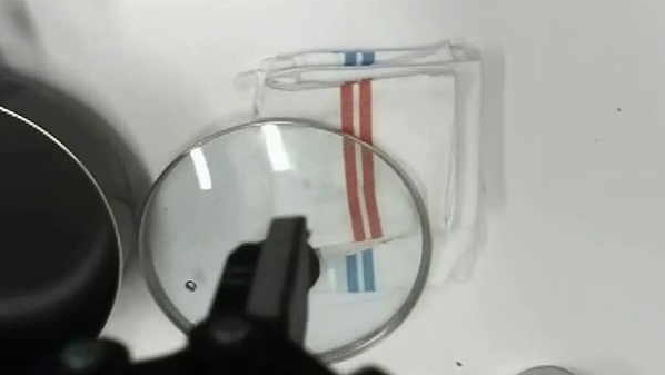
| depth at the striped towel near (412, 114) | 642 mm. |
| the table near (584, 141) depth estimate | 701 mm. |
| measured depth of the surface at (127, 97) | 673 mm. |
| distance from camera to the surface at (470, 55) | 658 mm. |
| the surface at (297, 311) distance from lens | 132 mm. |
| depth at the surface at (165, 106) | 677 mm. |
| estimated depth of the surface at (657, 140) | 704 mm. |
